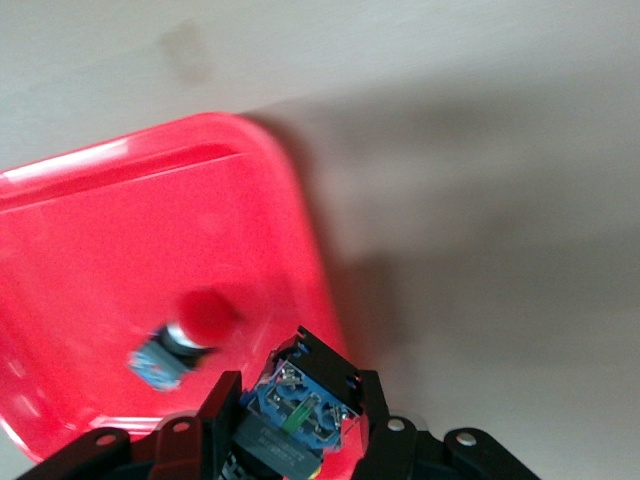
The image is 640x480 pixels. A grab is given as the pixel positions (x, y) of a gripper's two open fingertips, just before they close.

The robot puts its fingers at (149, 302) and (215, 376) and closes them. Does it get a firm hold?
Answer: Yes

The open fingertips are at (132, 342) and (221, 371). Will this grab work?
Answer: Yes

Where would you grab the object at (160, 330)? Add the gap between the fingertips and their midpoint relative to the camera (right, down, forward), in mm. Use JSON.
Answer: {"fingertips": [[152, 310], [220, 363]], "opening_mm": 62, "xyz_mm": [-98, 67, 277]}

